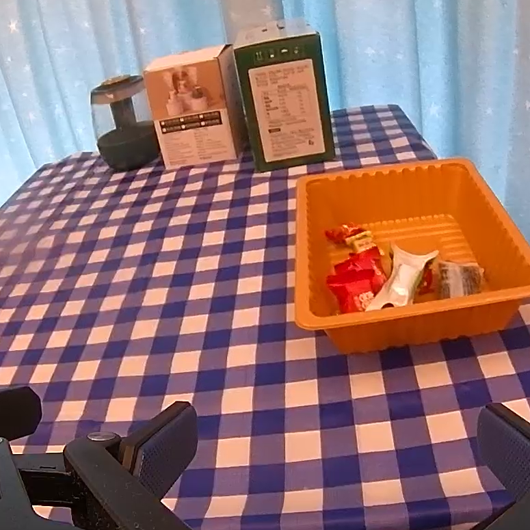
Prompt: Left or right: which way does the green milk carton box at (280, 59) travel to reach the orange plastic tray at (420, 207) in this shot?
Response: right

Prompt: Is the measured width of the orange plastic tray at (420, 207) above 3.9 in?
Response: yes

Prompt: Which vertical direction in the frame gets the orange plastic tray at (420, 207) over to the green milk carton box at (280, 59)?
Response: up

